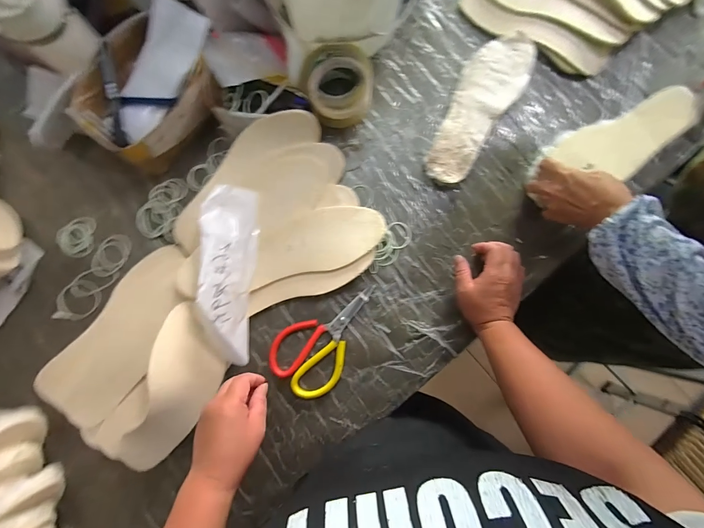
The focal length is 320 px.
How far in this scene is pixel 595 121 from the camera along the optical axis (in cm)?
50.8

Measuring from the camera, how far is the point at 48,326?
1.633 ft

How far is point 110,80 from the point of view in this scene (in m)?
0.46

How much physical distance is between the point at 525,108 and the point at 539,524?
1.803 feet

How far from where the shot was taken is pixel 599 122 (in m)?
0.51

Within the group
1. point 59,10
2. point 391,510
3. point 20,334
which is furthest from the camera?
point 20,334

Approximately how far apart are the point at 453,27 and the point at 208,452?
709mm

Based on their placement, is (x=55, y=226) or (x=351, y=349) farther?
(x=55, y=226)

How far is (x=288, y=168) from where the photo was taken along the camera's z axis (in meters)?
0.49

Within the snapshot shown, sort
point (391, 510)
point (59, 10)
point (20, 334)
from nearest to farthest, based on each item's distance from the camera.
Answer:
point (391, 510) → point (59, 10) → point (20, 334)

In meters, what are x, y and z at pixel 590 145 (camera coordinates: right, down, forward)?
(0.365, -0.181, 0.492)

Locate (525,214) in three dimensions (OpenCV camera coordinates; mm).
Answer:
(276, -78, 512)

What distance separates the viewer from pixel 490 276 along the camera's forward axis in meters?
0.44

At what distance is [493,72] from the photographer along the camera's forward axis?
0.51m

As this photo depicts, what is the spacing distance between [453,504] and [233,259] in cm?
36.8

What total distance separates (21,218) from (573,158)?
2.845ft

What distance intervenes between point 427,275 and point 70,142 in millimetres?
624

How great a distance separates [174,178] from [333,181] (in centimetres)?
26.3

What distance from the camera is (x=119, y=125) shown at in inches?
18.60

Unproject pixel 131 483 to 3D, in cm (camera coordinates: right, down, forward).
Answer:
(-31.9, 31.7, 46.4)

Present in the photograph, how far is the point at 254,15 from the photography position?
1.531ft

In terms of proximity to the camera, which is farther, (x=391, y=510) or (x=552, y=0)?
(x=552, y=0)
